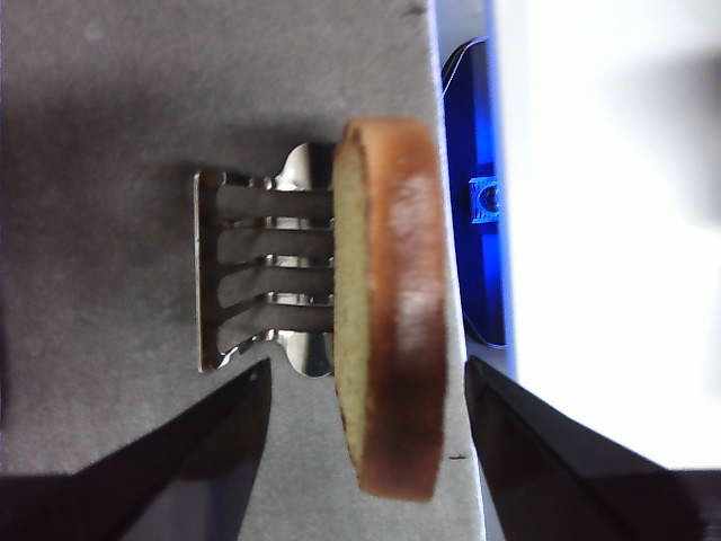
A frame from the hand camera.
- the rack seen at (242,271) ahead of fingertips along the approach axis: 107 millimeters
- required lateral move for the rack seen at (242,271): left
